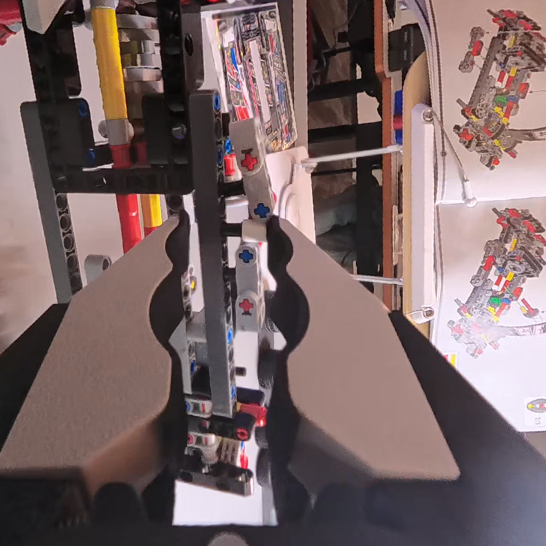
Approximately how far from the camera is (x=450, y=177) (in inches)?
16.64

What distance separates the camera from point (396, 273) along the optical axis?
5.542 feet

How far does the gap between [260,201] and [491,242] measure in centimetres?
37.1

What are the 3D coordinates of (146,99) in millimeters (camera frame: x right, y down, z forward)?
(-42, -56, 134)

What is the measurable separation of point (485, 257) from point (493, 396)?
0.15m

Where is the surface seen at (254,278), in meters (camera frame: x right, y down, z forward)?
(-0.007, 0.002, 0.148)

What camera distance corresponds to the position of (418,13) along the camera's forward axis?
17.04 inches

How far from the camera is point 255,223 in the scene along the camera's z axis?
13.9 cm

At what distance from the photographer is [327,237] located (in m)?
2.23

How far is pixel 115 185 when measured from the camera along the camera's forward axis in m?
0.14

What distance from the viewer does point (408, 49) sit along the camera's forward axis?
5.599 ft

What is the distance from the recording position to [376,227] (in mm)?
1944

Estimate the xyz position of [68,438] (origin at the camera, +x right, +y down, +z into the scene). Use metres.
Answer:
(-0.032, 0.026, 0.065)

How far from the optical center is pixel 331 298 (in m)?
0.10
